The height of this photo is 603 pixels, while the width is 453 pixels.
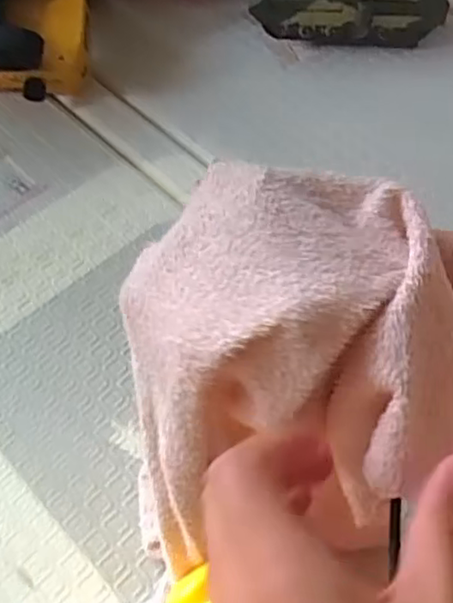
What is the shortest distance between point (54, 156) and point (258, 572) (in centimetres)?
48.8

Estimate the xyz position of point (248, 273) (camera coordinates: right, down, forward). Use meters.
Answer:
(0.008, -0.010, 0.237)

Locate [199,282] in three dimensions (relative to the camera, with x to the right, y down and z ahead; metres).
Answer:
(-0.010, -0.007, 0.250)

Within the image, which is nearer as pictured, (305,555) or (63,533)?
(305,555)

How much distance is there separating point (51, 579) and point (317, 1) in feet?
1.809

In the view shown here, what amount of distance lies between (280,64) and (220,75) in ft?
0.218

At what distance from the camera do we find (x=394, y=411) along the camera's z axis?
0.723ft

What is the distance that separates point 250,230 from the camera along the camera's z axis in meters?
0.243

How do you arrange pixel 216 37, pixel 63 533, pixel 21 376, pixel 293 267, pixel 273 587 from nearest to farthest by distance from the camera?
pixel 273 587 → pixel 293 267 → pixel 63 533 → pixel 21 376 → pixel 216 37

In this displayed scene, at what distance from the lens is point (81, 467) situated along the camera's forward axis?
17.83 inches

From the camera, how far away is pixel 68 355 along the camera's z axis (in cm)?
49.5

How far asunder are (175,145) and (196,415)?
1.313 ft

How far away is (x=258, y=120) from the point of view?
634mm

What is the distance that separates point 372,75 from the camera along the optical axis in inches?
26.15

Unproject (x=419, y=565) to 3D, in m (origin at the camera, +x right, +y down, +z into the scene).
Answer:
(0.056, 0.076, 0.193)

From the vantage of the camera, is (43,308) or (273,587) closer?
(273,587)

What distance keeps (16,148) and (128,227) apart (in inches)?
5.38

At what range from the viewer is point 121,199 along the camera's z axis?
0.570m

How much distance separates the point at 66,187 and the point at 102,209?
0.133 ft

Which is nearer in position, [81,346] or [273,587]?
[273,587]

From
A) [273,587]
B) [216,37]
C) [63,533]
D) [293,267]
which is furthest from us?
[216,37]

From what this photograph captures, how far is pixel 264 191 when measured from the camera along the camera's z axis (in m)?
0.245

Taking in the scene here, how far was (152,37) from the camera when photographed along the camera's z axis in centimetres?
68.1
